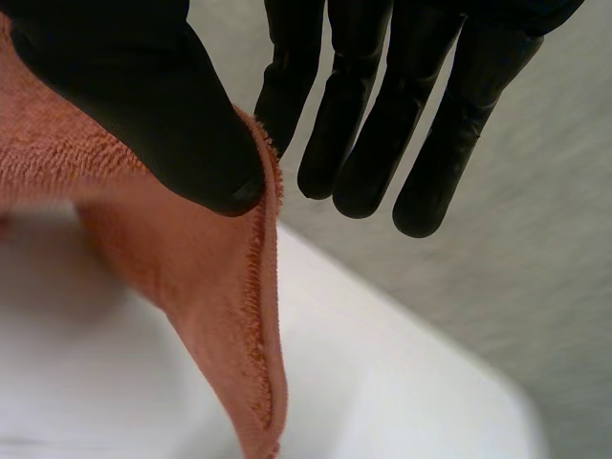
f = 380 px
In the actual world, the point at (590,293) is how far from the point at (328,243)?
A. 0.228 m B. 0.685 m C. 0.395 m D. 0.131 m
C.
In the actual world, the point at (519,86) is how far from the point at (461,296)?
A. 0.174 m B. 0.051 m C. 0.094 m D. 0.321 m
D.
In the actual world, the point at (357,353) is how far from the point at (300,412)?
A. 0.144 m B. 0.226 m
A.
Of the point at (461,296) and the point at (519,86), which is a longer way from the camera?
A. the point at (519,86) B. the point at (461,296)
B.
